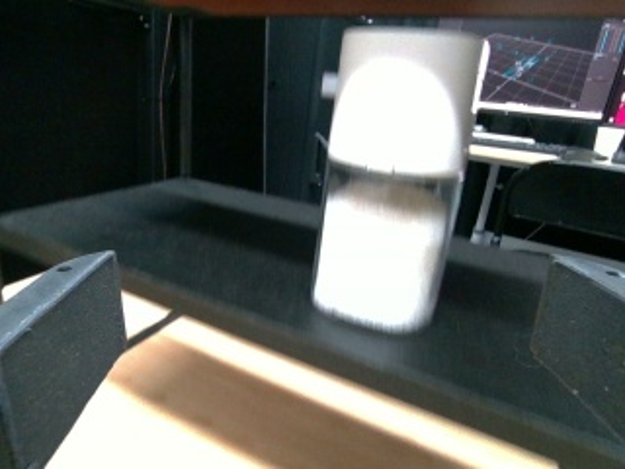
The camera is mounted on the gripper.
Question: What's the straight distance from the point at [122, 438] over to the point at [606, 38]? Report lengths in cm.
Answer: 176.1 cm.

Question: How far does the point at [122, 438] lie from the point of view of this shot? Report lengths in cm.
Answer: 29.8 cm.

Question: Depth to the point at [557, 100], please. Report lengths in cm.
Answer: 152.3 cm.

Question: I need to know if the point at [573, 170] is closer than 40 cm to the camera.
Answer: No.

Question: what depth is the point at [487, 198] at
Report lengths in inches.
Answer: 67.5 in.

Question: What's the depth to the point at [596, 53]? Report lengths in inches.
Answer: 57.0 in.

